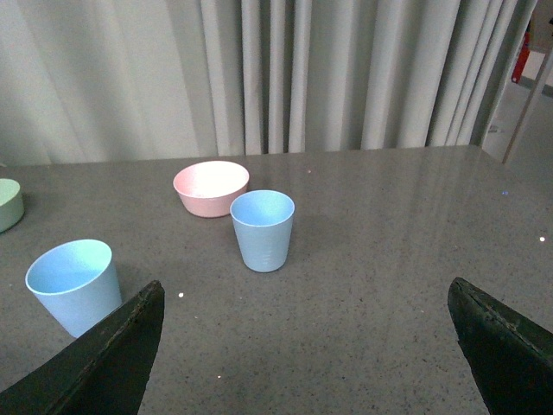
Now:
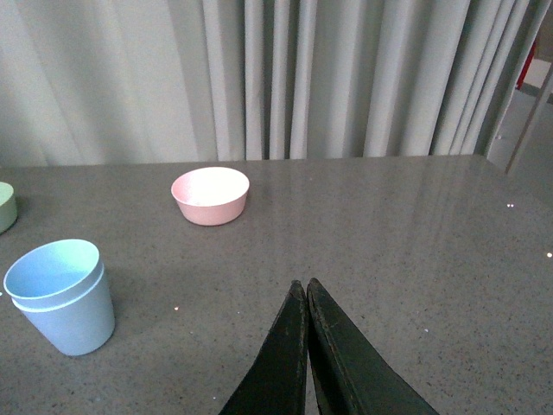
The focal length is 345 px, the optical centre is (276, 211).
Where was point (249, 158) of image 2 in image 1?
[248, 153]
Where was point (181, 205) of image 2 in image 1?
[183, 198]
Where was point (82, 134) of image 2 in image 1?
[85, 131]
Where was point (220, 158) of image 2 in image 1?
[220, 153]
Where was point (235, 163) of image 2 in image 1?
[235, 157]
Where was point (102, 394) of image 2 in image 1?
hidden
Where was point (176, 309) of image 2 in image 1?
[181, 295]
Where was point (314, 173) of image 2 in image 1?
[312, 166]
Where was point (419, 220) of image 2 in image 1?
[415, 208]
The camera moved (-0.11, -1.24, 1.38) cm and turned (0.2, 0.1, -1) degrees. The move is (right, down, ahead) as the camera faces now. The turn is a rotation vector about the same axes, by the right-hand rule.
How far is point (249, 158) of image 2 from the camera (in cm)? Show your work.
Same point in image 1: (248, 153)
Lens distortion: small
With the camera's turn undone = (248, 153) rotated by (-0.2, -0.1, 1) degrees = (248, 154)
Disparity in y = 154 − 158 = -4 px, too small to triangulate
Estimated depth ≈ 71.3 cm
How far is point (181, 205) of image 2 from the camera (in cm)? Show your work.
Same point in image 1: (183, 198)
Lens distortion: small
With the camera's turn undone = (183, 198) rotated by (-0.2, -0.1, 1) degrees = (183, 198)
Disparity in y = 198 − 205 = -7 px, too small to triangulate
Estimated depth ≈ 50.8 cm
